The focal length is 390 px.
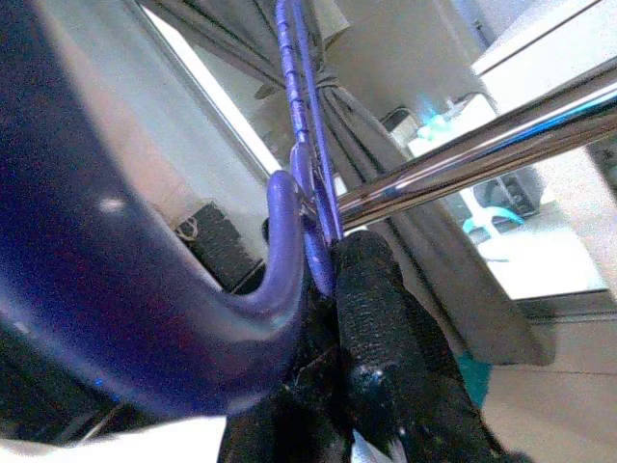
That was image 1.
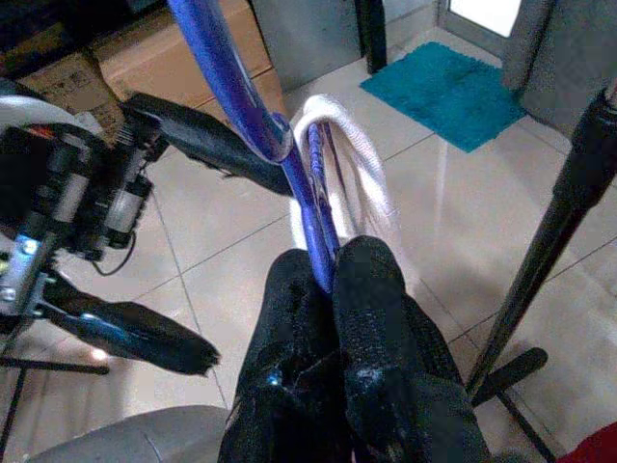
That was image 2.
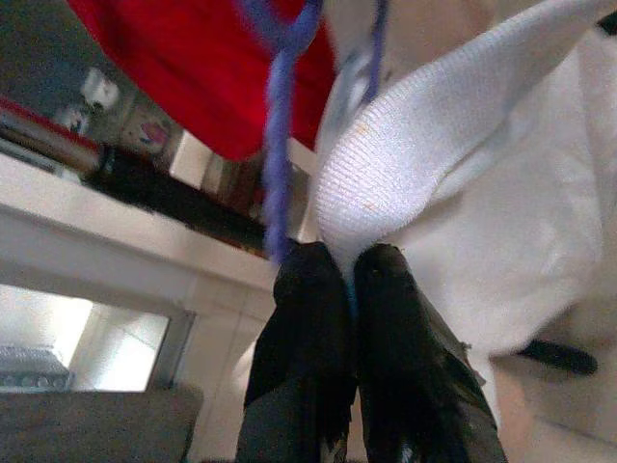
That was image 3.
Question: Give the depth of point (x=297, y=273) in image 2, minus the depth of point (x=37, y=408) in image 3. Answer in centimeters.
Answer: -73.6

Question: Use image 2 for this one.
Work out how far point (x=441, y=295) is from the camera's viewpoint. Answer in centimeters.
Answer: 91.2

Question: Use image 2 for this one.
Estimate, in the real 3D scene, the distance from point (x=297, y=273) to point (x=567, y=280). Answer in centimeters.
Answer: 102.4

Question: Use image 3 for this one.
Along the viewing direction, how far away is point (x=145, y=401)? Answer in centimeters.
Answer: 94.7

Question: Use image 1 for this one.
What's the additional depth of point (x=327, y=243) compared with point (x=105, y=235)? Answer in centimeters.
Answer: 3.9

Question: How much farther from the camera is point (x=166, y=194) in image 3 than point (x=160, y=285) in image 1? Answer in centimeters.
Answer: 17.4

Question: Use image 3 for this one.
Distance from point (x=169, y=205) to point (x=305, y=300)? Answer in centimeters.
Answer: 18.5

